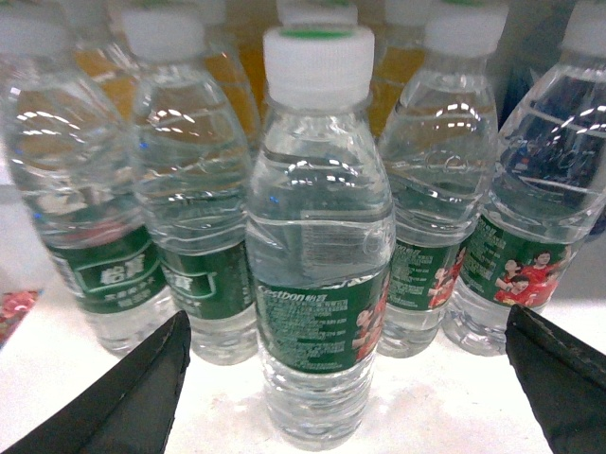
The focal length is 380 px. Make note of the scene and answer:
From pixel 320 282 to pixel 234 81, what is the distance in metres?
0.135

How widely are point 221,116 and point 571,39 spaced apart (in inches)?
6.50

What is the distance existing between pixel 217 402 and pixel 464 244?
18.8cm

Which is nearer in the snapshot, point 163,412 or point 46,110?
point 163,412

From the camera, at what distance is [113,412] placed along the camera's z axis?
67 millimetres

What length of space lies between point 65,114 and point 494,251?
237mm

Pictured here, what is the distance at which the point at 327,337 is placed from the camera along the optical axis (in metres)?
0.147

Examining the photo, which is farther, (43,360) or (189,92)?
(43,360)

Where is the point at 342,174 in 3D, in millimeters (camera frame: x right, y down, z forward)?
(10, -20, 124)

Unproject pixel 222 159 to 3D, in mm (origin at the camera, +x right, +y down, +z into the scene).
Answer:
(-43, -37, 186)

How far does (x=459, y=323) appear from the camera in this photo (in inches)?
10.82

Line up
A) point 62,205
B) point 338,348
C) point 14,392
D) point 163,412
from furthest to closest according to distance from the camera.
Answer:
point 14,392 → point 62,205 → point 338,348 → point 163,412

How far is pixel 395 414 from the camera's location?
9.79 inches

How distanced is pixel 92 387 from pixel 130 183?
0.487ft

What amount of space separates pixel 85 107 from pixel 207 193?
68 mm

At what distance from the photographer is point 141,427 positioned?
0.076 metres

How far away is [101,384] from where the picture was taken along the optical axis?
0.074 meters

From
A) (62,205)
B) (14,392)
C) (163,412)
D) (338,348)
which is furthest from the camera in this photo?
(14,392)

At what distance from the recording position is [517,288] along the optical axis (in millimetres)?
228

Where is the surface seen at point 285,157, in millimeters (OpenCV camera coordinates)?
(-8, -26, 127)

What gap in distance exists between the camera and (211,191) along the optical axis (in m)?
0.190

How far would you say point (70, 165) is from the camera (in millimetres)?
184

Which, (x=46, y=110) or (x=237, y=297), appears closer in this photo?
(x=46, y=110)
